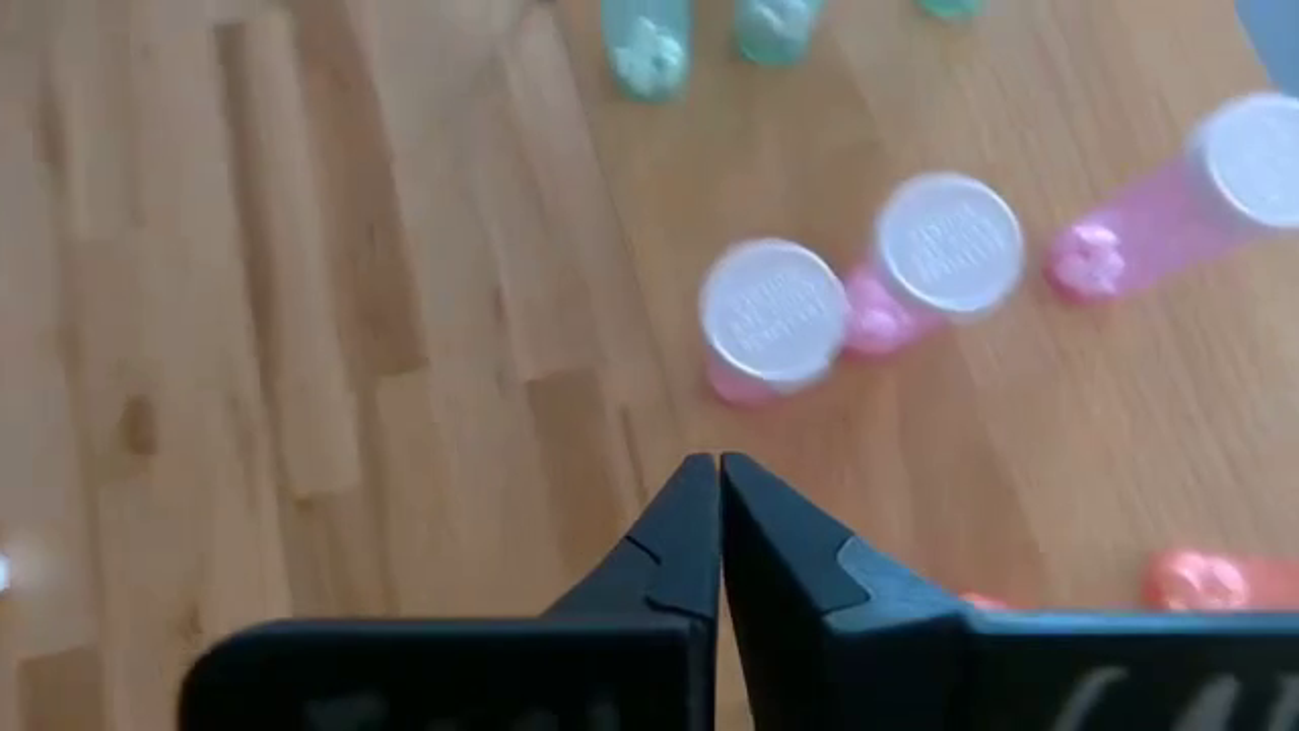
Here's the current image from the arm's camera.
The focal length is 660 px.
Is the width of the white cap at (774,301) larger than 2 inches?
Nope
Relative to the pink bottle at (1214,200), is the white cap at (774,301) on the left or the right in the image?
Left
